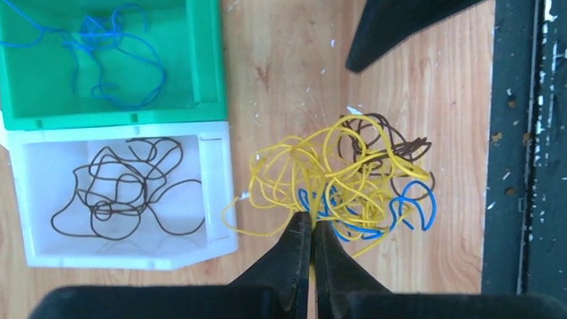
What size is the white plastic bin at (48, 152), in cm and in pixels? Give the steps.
Real size ~ 18.6 cm
Edge pixels: (18, 204), (233, 193)
Size in the image = sqrt((233 - 18)**2 + (204 - 193)**2) = 215 px
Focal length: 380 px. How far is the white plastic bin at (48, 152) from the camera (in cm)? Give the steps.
Distance = focal length * real size / size in the image = 380 * 18.6 / 215 = 32.9 cm
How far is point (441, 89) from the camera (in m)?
0.335
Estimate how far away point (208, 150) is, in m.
0.335
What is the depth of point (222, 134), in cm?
33.9
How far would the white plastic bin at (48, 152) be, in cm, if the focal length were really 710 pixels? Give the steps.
Distance = focal length * real size / size in the image = 710 * 18.6 / 215 = 61.4 cm
